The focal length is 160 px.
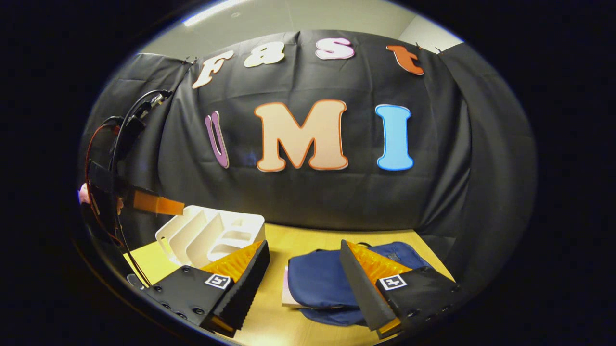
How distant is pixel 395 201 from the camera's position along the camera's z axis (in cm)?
58.2

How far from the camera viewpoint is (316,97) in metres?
0.52

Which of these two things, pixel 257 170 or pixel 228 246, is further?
pixel 257 170

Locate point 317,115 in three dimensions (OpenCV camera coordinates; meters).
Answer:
(0.031, -0.264, 0.532)

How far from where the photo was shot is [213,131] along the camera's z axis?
0.56 m

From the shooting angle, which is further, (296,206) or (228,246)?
(296,206)

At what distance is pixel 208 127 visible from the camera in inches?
21.44

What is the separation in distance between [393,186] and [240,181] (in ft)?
2.14

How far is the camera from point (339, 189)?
0.60 metres

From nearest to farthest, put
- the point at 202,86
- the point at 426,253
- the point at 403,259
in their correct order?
the point at 403,259, the point at 426,253, the point at 202,86

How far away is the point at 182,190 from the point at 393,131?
3.590ft

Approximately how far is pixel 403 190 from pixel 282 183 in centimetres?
51.0

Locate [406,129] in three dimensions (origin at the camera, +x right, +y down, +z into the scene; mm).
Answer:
(403, -226, 520)

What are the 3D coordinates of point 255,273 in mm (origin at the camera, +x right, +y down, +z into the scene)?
(-40, 82, 90)

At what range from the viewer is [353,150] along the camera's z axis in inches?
22.17

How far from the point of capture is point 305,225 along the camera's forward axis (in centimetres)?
65.1

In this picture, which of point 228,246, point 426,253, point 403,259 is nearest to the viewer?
point 228,246

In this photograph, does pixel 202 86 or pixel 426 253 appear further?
pixel 202 86

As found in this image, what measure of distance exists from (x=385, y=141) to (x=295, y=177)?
0.40 metres

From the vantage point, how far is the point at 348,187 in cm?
59.4

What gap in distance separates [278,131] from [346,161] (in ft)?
0.94

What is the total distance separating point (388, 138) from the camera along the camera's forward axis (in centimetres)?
53.8

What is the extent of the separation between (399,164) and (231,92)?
2.635 feet
